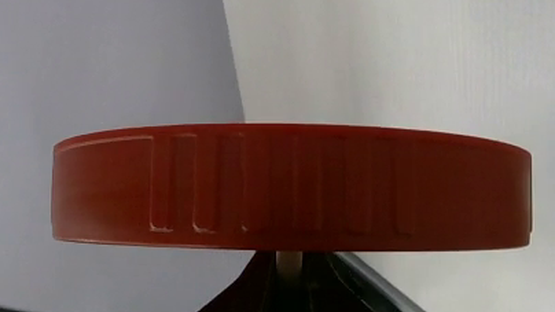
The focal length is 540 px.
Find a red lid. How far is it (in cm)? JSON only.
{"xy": [257, 187], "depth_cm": 8.5}
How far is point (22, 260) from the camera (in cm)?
74.4
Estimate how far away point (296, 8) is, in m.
0.531
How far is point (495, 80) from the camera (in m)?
0.333
